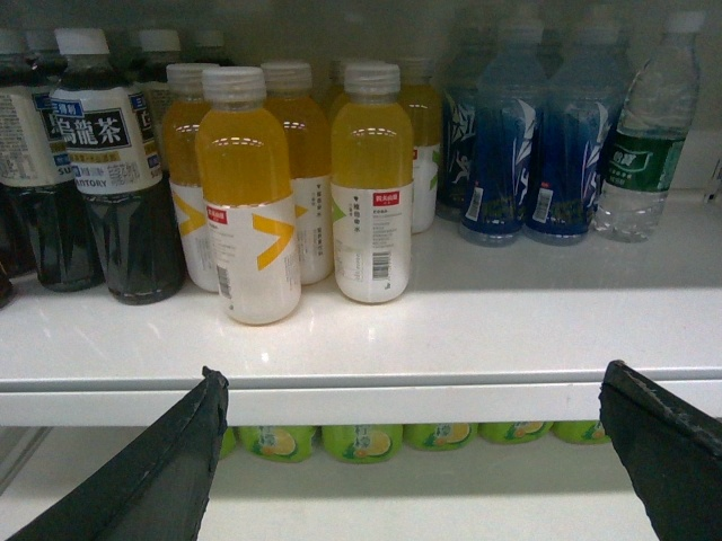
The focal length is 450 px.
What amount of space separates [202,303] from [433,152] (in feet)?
0.880

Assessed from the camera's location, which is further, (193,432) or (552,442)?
(552,442)

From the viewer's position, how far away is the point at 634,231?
0.487 metres

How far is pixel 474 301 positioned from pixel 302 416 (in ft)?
0.576

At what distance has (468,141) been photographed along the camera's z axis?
47.7 cm

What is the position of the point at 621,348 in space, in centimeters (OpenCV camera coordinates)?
(19.1, 5.1, 33.9)

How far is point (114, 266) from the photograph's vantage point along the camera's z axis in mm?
365

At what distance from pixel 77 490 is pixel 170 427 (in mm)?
16

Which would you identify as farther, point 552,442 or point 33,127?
point 552,442

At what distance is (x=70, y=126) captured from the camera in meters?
0.310

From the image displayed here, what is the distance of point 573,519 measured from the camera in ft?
1.591

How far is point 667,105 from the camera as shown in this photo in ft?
1.355

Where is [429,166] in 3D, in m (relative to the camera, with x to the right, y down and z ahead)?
(0.062, -0.119, 0.464)

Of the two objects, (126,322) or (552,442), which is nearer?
(126,322)

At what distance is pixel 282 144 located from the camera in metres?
0.310

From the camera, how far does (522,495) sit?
51.0 cm

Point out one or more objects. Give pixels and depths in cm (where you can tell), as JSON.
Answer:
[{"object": "blue bottles", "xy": [530, 136], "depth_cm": 43.9}, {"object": "water", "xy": [646, 145]}]

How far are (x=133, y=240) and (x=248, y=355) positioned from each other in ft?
0.438
